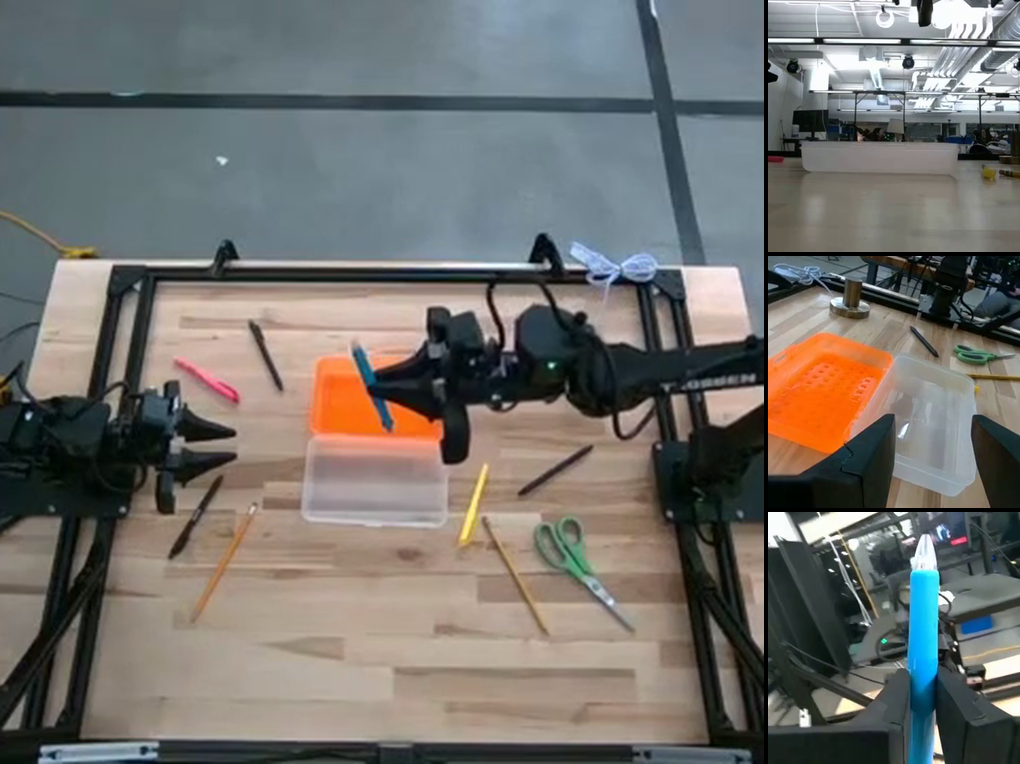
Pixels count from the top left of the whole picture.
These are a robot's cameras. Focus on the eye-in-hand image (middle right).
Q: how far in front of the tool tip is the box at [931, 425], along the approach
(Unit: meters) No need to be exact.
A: 0.21
